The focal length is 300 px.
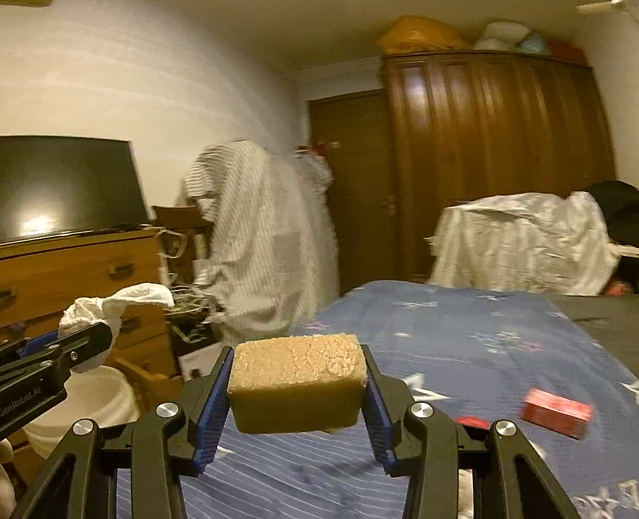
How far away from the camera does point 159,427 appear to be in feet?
0.202

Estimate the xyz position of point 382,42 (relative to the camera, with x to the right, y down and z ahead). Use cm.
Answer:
(51.1, -166.6, 180.2)

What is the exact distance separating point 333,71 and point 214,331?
2.574 meters

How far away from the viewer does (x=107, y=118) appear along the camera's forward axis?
3.278ft

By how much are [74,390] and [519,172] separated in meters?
2.361

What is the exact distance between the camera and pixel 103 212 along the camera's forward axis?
2.971 ft

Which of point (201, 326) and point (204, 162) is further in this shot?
point (204, 162)

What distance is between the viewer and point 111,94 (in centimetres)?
98.9

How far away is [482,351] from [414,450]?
655 millimetres

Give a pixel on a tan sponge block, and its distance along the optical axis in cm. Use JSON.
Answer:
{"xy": [297, 385], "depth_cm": 9.1}

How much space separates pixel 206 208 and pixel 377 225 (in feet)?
4.948

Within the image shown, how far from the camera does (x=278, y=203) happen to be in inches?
64.17

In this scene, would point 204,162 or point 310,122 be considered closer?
point 204,162

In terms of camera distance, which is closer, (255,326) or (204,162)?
(255,326)

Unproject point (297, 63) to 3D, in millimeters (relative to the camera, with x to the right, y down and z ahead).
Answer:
(-175, -1891, 2408)

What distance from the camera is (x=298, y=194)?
1.931 m

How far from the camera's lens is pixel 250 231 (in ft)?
4.671

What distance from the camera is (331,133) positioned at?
262.3 centimetres

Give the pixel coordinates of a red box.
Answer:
(557,411)
